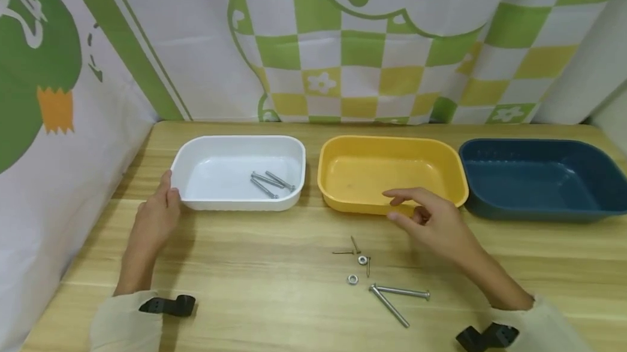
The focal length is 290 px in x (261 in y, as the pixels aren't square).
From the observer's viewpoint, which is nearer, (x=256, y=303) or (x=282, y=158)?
(x=256, y=303)

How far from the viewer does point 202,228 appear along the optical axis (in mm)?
518

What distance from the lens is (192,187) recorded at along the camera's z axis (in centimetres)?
57.5

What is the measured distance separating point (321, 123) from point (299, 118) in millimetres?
55

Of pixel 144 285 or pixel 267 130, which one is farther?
pixel 267 130

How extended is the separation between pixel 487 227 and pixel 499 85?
0.296m

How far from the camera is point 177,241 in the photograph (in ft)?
1.654

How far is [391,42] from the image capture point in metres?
0.456

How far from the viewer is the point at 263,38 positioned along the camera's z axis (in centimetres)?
47.0

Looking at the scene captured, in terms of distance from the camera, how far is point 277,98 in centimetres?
61.1

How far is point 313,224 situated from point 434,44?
15.13 inches

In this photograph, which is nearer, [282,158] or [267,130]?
[282,158]

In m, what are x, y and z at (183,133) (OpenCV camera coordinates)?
(-0.312, -0.114, 0.676)

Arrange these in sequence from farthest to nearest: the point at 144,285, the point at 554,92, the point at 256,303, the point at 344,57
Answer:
the point at 554,92 → the point at 344,57 → the point at 256,303 → the point at 144,285

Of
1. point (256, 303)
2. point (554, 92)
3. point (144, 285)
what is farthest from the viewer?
point (554, 92)

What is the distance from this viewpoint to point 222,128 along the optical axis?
27.06 inches

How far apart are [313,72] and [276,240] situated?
1.120 ft

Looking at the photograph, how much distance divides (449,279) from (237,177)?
1.362 ft

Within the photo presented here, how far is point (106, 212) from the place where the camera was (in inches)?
21.71

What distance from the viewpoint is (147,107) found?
675 mm

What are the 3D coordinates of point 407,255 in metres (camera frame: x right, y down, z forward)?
(0.151, 0.142, 0.480)

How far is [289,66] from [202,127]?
30.2cm

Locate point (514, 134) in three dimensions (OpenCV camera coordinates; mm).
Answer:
(405, -93, 593)
